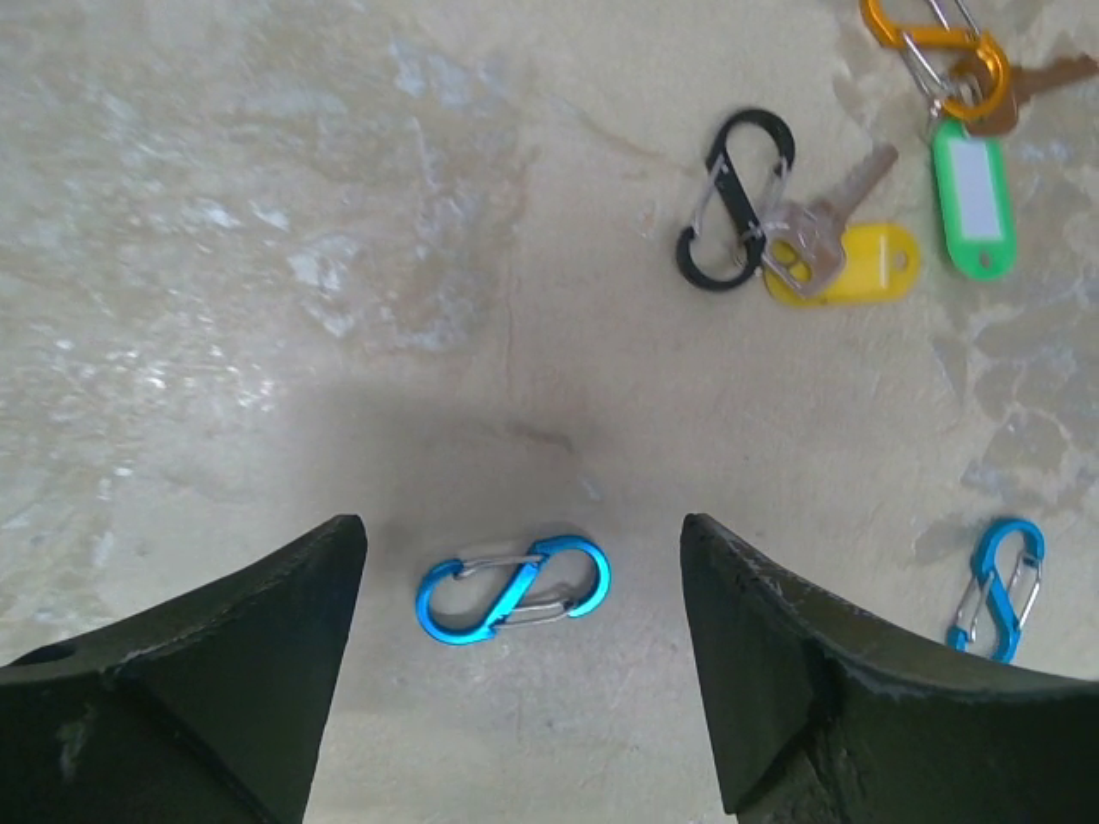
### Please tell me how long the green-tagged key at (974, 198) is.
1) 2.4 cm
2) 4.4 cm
2)

